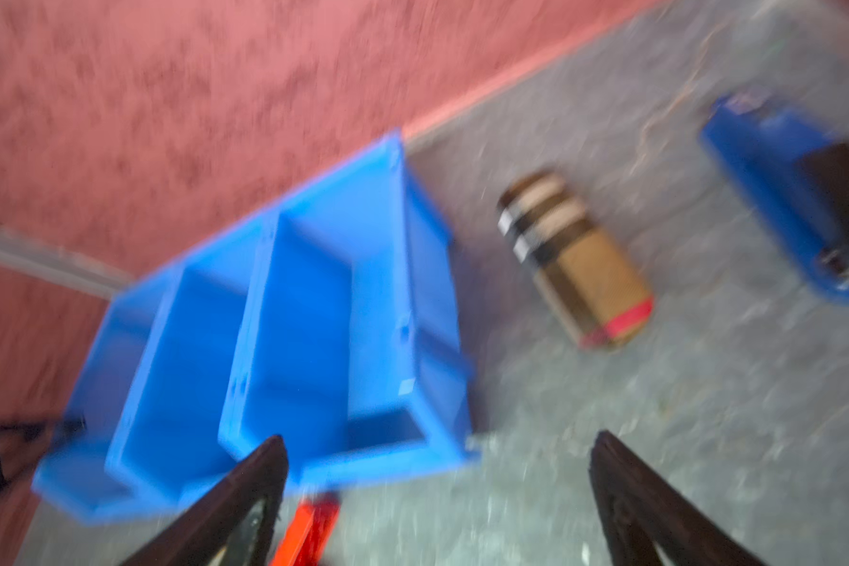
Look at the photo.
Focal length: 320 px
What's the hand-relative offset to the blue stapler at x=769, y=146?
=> 8.5 inches right, then 2.4 inches up, then 6.0 inches forward
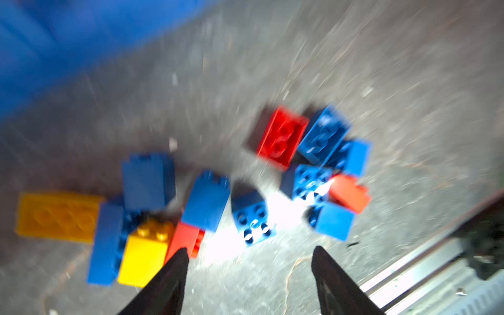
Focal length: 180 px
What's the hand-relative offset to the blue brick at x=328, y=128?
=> 3.2 inches right, then 1.2 inches up, then 4.2 inches forward
